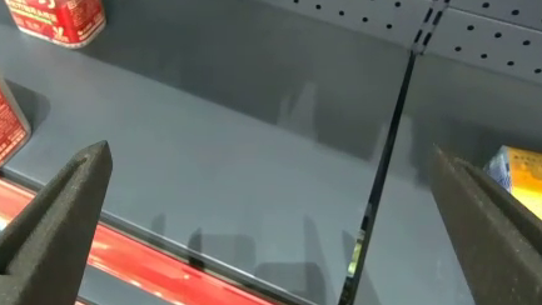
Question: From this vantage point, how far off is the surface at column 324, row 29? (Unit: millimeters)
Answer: Around 434 mm.

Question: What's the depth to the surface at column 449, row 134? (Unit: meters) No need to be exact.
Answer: Around 0.36 m.

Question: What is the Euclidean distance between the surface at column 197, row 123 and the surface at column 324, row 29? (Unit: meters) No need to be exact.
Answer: Around 0.18 m.

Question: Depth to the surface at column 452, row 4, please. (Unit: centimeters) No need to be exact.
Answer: Around 38 cm.

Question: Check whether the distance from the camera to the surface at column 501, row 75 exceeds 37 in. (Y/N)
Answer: N.

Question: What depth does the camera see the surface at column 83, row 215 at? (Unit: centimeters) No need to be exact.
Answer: Around 10 cm.

